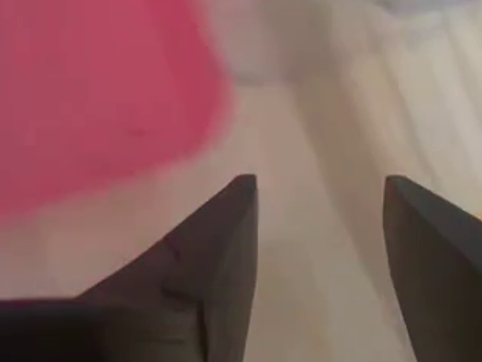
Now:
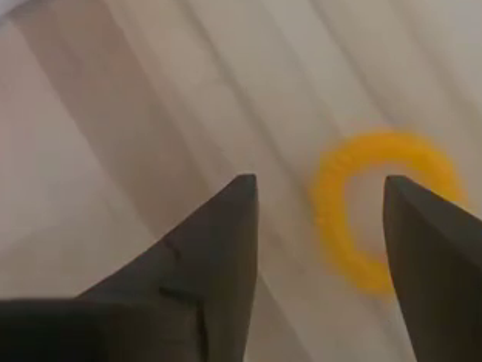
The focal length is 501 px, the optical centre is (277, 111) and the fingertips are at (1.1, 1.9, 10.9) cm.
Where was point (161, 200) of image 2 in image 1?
[364, 226]
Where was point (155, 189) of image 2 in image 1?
[361, 217]
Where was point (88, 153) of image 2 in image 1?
[320, 184]
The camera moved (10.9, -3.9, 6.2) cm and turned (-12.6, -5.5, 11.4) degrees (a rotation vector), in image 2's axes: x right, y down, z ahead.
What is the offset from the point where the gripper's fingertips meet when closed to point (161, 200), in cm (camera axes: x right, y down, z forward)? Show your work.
In image 1: (364, 226)
Lens distortion: small
With the camera's turn undone = (364, 226) rotated by (12.6, 5.5, -11.4) degrees = (422, 92)
Disparity in x = 422 - 161 = 261 px
Pixels from centre = 422 - 277 = 145 px
Depth = (focal length * move right - pixels from centre * move ahead) / disparity = (501 * 10.9 - 145 * 6.2) / 261 = (5460.9 - 899) / 261 = 4561.9 / 261 = 17.5 cm
Right of the camera = (x - centre x) * depth / focal length = (161 - 277) * 17.5 / 501 = -4.1 cm
Down from the camera = (y - centre y) * depth / focal length = (200 - 111) * 17.5 / 501 = 3.1 cm
From the fingertips = (right, down, depth) - fingertips = (-4.1, 3.1, 17.5) - (1.1, 1.9, 10.9) = (-5.2, 1.2, 6.6) cm
Between the fingers? no
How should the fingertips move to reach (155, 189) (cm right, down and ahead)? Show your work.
In image 1: (361, 217)
Lens distortion: small
With the camera's turn undone = (361, 217) rotated by (12.6, 5.5, -11.4) degrees = (418, 84)
Disparity in x = 418 - 155 = 263 px
Pixels from centre = 418 - 277 = 141 px
Depth = (focal length * move right - pixels from centre * move ahead) / disparity = (501 * 10.9 - 141 * 6.2) / 263 = (5460.9 - 874.2) / 263 = 4586.7 / 263 = 17.4 cm
Right of the camera = (x - centre x) * depth / focal length = (155 - 277) * 17.4 / 501 = -4.2 cm
Down from the camera = (y - centre y) * depth / focal length = (189 - 111) * 17.4 / 501 = 2.7 cm
From the fingertips = (right, down, depth) - fingertips = (-4.2, 2.7, 17.4) - (1.1, 1.9, 10.9) = (-5.3, 0.8, 6.5) cm
Between the fingers? no
